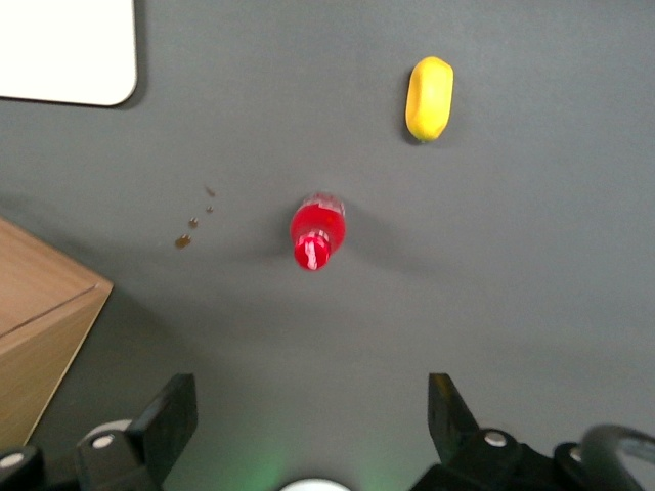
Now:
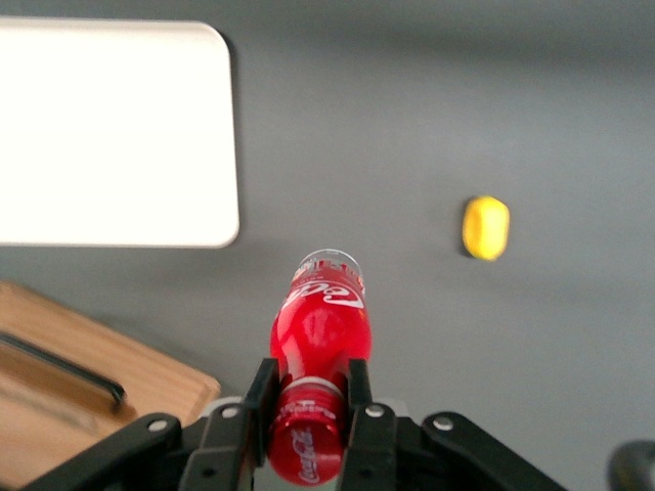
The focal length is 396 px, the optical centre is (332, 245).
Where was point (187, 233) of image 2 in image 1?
[77, 91]
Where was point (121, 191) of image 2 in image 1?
out of view
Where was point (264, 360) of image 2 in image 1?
on the gripper
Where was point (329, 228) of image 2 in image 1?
[244, 94]
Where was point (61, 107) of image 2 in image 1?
out of view
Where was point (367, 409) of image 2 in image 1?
on the gripper
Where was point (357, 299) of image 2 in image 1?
moved
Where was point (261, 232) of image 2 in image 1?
[164, 96]
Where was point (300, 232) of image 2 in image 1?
[210, 98]
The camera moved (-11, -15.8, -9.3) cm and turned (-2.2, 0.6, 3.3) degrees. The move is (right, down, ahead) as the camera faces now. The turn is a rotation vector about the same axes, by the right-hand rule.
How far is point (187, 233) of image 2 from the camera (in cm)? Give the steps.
Same point in image 1: (77, 91)
Lens distortion: small
With the camera's turn undone = (77, 91) rotated by (2.2, -0.6, -3.3) degrees = (58, 88)
Parallax in y = 88 - 233 = -145 px
Pixels from centre = 88 - 245 = -157 px
Depth = (focal length * move down - pixels from centre * move ahead) / parallax = (396 * (-15.8) - (-157) * (-9.3)) / (-145) = (-6256.8 - 1460.1) / (-145) = -7716.9 / (-145) = 53.2 cm
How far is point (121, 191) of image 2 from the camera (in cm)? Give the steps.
Same point in image 1: out of view, so can't triangulate
Depth ~ 50.8 cm
